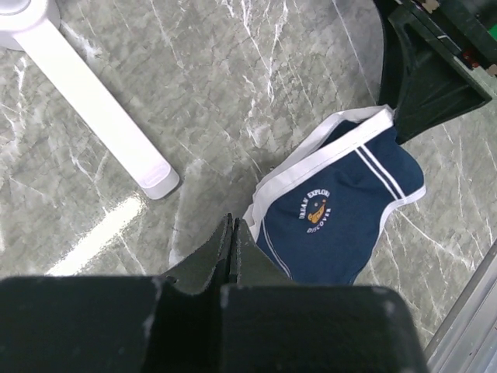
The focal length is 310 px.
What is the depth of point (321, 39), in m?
0.315
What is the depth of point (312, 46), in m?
0.312
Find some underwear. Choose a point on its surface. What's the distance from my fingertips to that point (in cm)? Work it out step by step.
Where the fingertips would meet: pixel (235, 224), depth ≈ 14.9 cm
Underwear: pixel (320, 210), depth ≈ 26.2 cm
Forward = object depth - fingertip depth = 26.2 - 14.9 = 11.3 cm
Right of the fingertips ≈ 6.9 cm
Down from the fingertips ≈ 0.1 cm
Distance = √(forward² + right² + down²) = √(11.3² + 6.9² + 0.1²) = 13.2 cm
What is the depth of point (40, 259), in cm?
23.7
